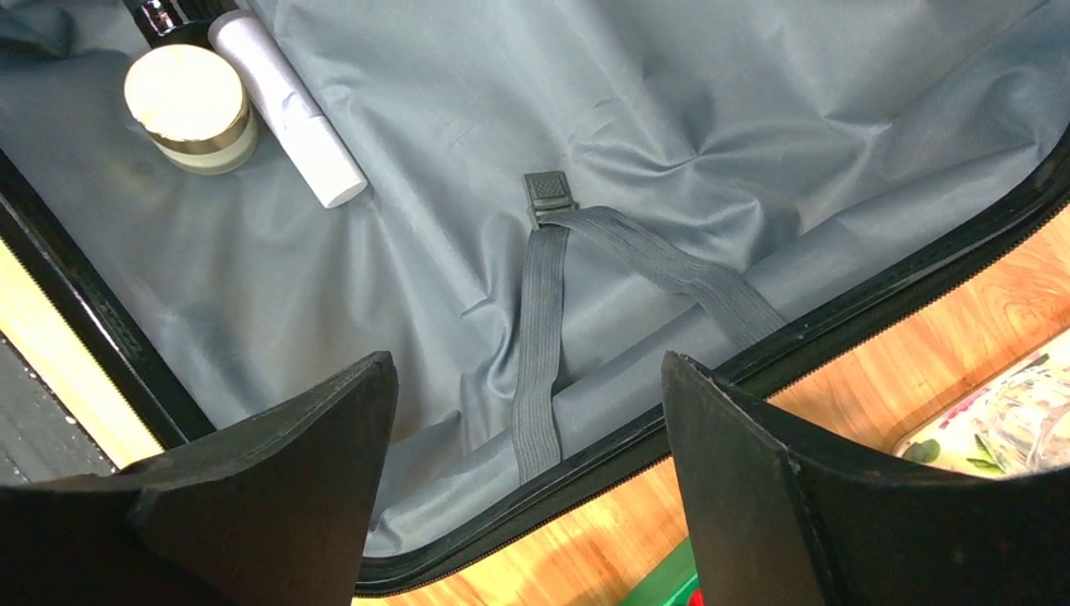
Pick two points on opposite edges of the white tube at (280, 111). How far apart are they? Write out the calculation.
Real span ≈ 2.9 cm
Edges: (265, 122), (308, 92)
Span in pixels = √((308 - 265)² + (122 - 92)²) = 52 px
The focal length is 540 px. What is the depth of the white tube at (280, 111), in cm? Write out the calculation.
Depth = focal length × real span / span in pixels = 540 × 2.9 / 52 = 30.1 cm
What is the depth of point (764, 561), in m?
0.08
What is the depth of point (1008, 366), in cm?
30.8
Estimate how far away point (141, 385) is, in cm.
25.2
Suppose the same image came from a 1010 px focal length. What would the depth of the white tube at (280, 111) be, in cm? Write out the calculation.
Depth = focal length × real span / span in pixels = 1010 × 2.9 / 52 = 56.3 cm
